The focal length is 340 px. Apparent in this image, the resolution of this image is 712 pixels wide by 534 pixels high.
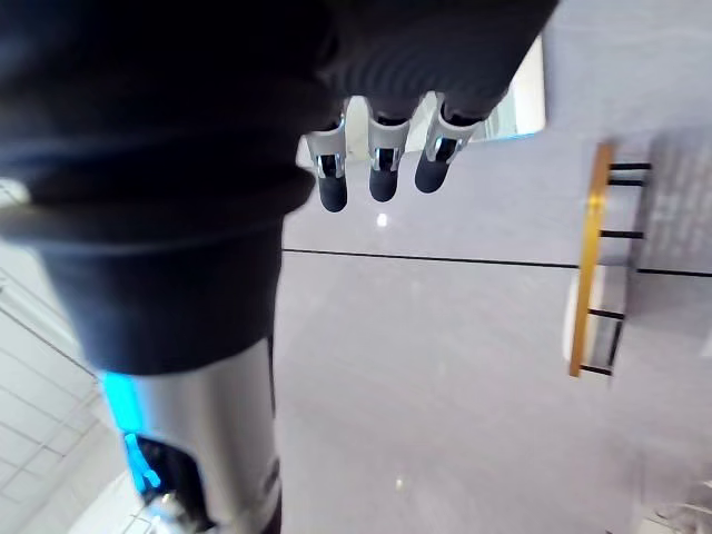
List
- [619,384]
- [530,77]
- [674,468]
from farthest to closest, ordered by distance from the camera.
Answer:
[674,468] → [619,384] → [530,77]

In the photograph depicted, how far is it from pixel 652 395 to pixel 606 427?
5.92 inches

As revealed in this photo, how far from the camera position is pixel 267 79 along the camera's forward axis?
0.157ft

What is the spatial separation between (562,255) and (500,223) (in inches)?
3.72

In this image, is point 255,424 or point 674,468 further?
point 674,468

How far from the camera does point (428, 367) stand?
83.8 cm

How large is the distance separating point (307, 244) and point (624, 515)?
3.519ft

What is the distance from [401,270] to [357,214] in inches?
5.55

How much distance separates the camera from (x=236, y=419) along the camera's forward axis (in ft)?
0.213

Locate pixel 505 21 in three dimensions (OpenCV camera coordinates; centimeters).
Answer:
(2.9, -4.6, 6.0)

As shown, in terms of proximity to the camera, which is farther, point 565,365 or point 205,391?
point 565,365

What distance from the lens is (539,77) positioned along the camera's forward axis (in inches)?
13.48

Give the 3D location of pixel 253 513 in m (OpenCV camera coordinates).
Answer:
(-0.019, 0.049, 0.071)

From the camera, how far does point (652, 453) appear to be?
25.89 inches

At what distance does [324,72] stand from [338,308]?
0.827m

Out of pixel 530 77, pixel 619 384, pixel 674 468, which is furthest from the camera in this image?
pixel 674 468

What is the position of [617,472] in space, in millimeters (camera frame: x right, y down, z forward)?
(616, 437, 751)

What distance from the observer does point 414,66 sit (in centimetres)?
6.8

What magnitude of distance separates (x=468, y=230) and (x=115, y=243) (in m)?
0.526

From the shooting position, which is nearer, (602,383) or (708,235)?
(708,235)

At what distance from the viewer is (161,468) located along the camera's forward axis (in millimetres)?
60

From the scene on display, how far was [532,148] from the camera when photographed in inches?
15.40

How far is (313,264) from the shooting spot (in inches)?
31.35
